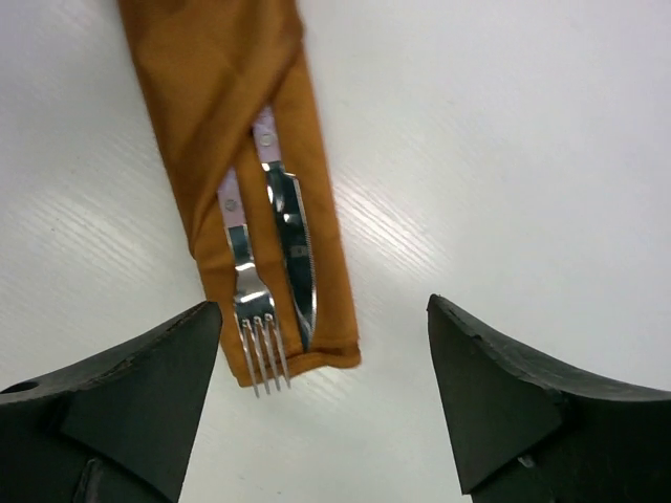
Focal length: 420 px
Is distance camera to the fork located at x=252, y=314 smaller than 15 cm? no
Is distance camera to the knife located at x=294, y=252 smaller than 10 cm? no
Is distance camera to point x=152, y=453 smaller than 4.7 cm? no
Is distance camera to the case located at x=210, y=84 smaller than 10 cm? no
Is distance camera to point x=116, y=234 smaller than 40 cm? yes
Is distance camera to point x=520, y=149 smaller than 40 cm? yes
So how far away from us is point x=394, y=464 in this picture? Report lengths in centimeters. 31.0
